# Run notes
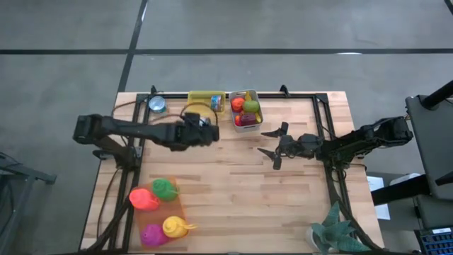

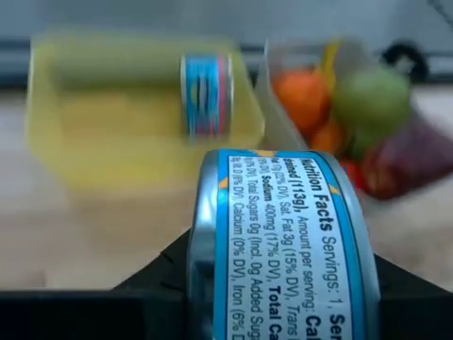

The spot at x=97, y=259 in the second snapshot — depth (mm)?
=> About 240 mm.
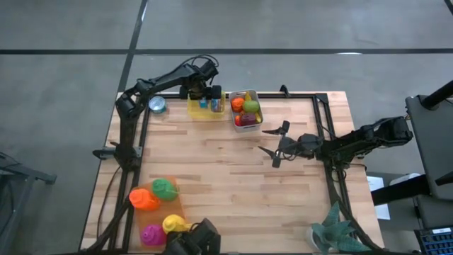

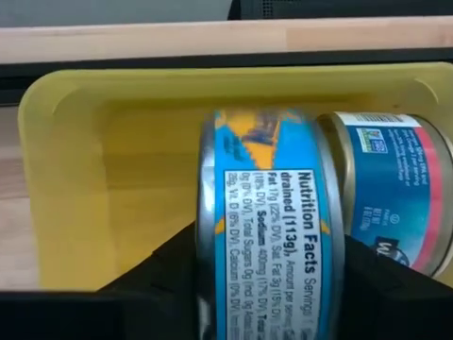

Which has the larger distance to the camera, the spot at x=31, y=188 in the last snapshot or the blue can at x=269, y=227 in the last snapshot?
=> The spot at x=31, y=188 in the last snapshot.
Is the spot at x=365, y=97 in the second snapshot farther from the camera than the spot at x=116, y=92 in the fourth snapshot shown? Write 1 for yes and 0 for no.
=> 1
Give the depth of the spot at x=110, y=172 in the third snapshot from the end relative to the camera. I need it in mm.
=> About 270 mm.
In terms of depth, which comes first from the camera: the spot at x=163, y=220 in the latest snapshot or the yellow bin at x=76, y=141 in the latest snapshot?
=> The yellow bin at x=76, y=141 in the latest snapshot.
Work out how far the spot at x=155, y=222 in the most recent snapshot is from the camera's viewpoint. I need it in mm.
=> About 189 mm.
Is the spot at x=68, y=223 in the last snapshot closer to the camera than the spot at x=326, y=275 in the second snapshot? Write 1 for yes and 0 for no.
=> 0
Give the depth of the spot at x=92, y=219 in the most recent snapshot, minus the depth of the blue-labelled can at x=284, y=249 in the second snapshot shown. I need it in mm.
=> 107 mm.
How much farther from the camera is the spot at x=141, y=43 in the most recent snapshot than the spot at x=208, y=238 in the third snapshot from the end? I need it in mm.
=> 113 mm.
